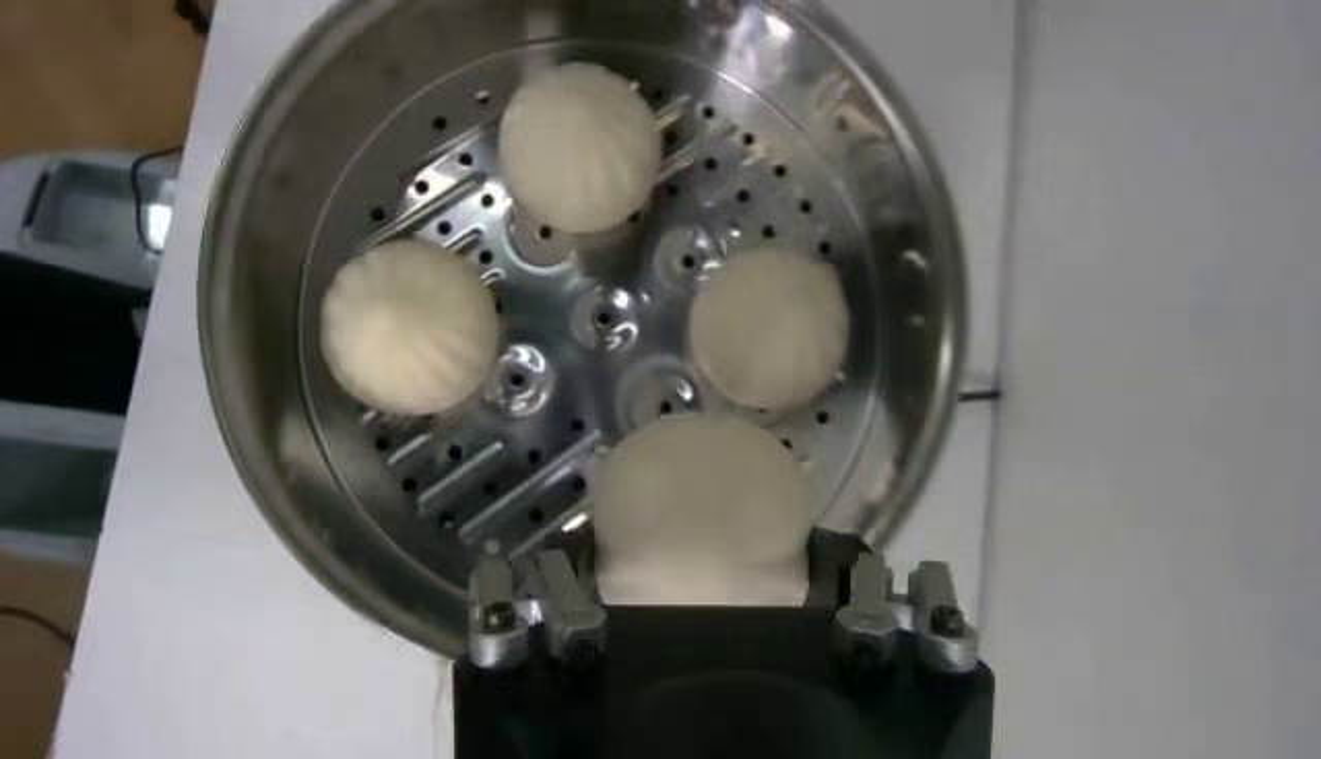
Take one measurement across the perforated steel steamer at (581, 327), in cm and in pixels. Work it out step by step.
Actual size: about 29.3 cm
Endpoints: (201, 327), (962, 327)
Size in the image = 962 - 201 = 761 px
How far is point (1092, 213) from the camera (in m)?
0.44
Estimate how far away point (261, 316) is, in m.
0.28
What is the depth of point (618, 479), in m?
0.23
